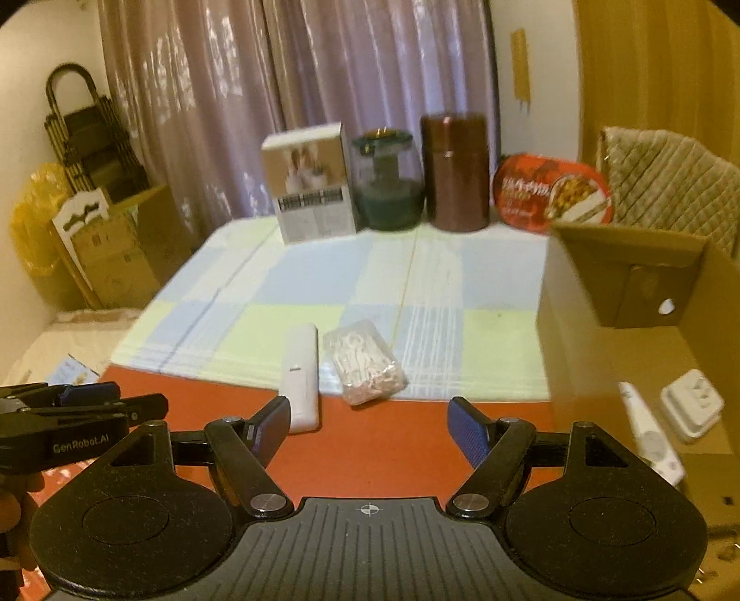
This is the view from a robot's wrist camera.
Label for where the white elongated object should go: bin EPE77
Q1. Give the depth of the spot at (372, 493) relative to the camera.
A1. 24.9 centimeters

Q2. what is distance between the cardboard box near (601, 350) and the white remote near (650, 433)
A2. 14.5 centimeters

Q3. what depth is the white remote near (650, 433) at
A3. 21.2 centimeters

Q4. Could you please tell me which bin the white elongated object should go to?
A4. The white elongated object should go to bin EPE77.

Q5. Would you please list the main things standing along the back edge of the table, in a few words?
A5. Picture-printed box, dark-lidded jar, brown canister, red package

Q6. Is the cardboard box near (601, 350) less than 30 centimeters away from where the picture was taken?
A6. yes

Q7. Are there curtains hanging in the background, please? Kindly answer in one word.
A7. Yes

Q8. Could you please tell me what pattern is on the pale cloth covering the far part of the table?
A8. Pastel checks

